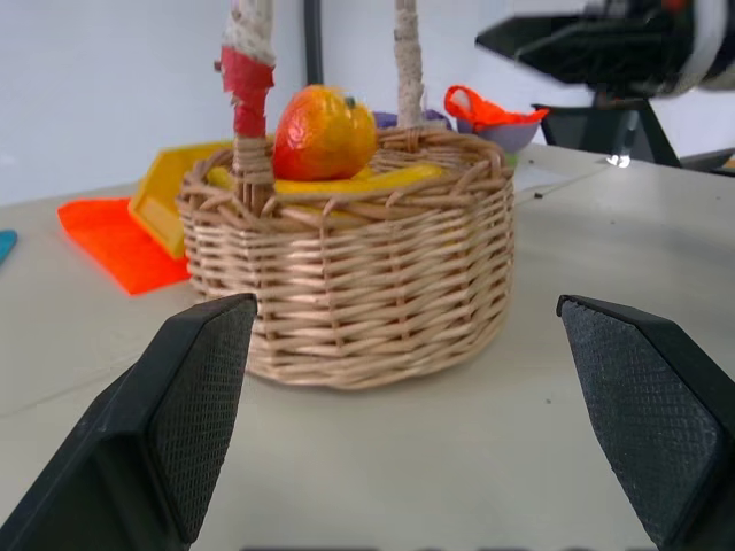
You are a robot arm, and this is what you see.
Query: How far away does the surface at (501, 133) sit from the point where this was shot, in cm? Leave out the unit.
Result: 67.6
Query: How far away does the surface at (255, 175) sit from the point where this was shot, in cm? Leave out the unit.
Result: 19.2
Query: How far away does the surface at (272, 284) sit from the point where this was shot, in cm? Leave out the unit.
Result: 21.4
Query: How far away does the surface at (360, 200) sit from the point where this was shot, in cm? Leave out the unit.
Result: 19.4
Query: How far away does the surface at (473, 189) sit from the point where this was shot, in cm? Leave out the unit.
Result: 21.6
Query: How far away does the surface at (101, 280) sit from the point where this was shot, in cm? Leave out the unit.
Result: 36.1
